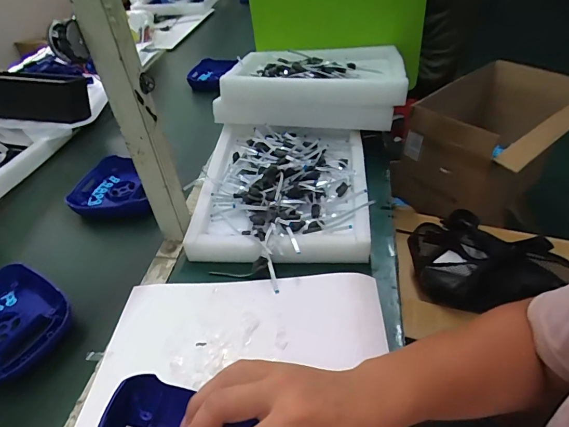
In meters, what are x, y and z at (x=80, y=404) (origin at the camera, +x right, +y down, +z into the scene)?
(-0.245, 0.230, 0.456)

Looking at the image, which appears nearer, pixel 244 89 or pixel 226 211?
pixel 226 211

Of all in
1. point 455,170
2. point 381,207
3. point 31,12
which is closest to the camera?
point 381,207

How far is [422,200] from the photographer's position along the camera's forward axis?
4.240ft

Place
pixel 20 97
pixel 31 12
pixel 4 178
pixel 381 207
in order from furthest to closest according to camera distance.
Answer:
pixel 31 12, pixel 20 97, pixel 4 178, pixel 381 207

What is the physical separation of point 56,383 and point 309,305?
382 mm

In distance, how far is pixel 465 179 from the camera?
1181mm

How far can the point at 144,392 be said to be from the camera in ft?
1.08

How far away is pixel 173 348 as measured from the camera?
0.50m

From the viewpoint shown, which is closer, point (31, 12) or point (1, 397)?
point (1, 397)

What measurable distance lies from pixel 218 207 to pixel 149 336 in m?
0.23

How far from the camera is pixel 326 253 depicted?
569 millimetres

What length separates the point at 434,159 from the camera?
1.15 metres

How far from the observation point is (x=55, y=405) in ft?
1.77

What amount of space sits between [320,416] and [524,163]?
1094 millimetres

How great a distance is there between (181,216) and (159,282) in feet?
0.36

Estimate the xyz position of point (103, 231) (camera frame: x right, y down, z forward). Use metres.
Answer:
(-0.345, 0.035, 0.724)

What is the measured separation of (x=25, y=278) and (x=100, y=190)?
23.8 centimetres

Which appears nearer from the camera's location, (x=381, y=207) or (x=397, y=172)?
(x=381, y=207)

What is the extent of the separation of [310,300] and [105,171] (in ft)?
1.71

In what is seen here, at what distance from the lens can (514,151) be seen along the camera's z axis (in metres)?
1.09

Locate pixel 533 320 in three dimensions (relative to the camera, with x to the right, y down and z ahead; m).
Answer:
(0.249, 0.106, 0.379)

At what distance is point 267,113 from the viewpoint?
72.7 centimetres
